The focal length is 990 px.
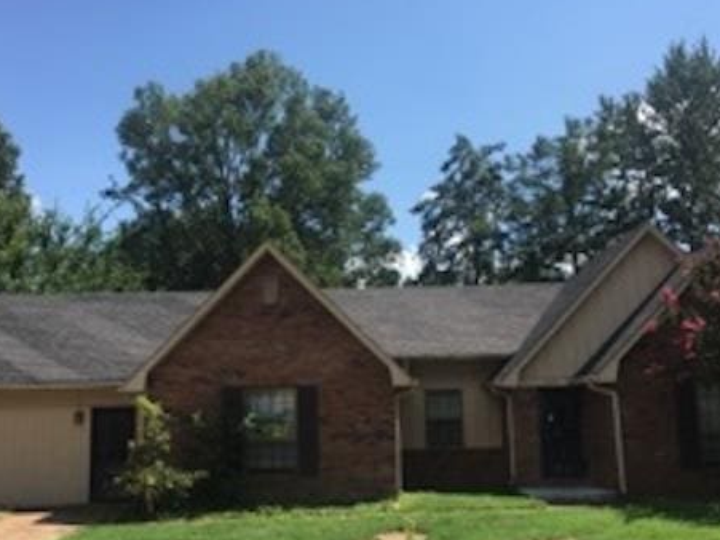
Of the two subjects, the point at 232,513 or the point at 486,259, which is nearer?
the point at 232,513

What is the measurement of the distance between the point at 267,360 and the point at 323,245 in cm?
2896

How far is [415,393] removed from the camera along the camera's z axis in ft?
70.3

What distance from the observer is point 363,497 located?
59.3 feet

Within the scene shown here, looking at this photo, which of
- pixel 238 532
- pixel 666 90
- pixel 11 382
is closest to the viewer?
pixel 238 532

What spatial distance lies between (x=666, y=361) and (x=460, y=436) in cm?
511

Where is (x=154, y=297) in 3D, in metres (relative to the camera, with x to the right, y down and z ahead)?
(-5.18, 0.70, 24.71)

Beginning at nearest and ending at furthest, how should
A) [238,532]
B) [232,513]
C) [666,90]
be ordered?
1. [238,532]
2. [232,513]
3. [666,90]

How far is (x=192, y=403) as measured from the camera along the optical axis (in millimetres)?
18387

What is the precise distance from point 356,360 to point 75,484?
644 cm

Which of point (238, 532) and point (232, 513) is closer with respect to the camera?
point (238, 532)

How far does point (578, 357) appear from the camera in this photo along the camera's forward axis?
64.7ft

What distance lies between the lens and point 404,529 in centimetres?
1338

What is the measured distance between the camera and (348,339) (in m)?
18.6

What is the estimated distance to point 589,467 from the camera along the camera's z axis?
19875mm

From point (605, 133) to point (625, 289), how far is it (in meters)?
29.2

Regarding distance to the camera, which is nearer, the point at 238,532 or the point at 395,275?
the point at 238,532

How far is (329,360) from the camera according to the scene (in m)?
18.5

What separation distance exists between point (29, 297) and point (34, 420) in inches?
203

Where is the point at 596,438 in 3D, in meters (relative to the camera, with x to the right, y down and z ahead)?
(4.64, 3.31, 19.36)

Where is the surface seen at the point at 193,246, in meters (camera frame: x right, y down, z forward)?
(-7.77, -1.08, 46.10)

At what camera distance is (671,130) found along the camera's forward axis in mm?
47637

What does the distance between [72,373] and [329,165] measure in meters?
29.1
